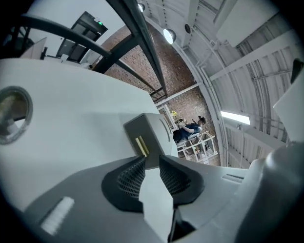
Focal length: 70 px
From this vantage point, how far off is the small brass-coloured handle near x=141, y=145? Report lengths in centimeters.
Depth: 14.3 centimeters.
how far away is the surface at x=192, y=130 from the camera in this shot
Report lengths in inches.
The camera is 71.0 inches from the surface at x=192, y=130.
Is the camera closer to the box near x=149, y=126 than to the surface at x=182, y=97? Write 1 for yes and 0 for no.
1
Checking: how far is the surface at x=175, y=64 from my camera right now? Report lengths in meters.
Somewhere near 2.597 meters.
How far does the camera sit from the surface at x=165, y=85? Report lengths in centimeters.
291.3 centimeters or so.
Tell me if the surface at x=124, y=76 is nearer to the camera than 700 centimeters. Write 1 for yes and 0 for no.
1
